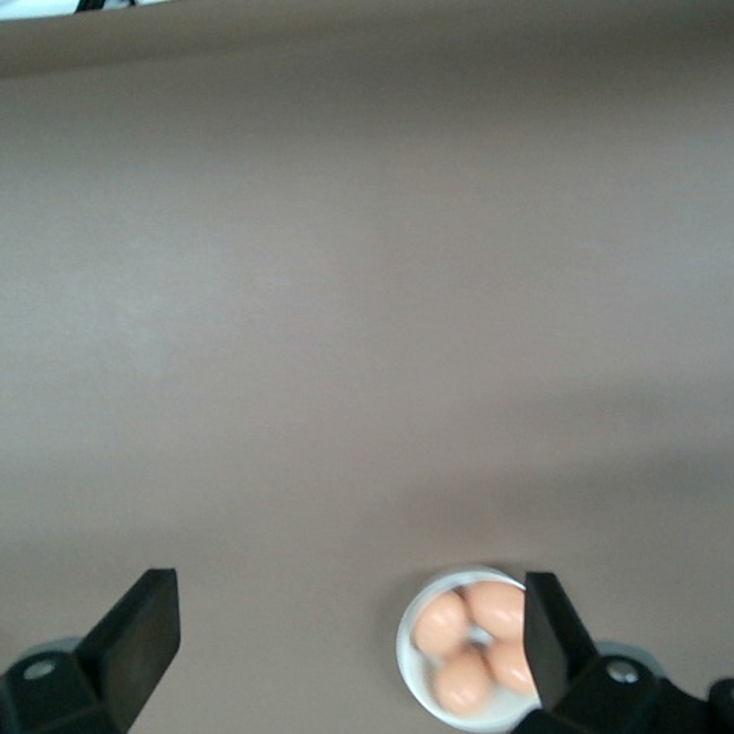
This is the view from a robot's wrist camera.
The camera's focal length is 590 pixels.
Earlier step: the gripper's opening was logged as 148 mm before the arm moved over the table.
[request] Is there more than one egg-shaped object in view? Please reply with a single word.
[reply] Yes
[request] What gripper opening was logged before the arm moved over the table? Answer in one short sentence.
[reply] The gripper's opening was logged as 148 mm.
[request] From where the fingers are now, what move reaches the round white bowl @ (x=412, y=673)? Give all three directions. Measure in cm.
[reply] Right: 2.6 cm; down: 20.1 cm; forward: 25.9 cm.
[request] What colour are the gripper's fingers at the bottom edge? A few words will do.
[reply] Black
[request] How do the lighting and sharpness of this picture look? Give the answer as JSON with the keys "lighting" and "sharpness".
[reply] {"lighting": "soft and uneven, with faint shadows", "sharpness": "slightly soft"}
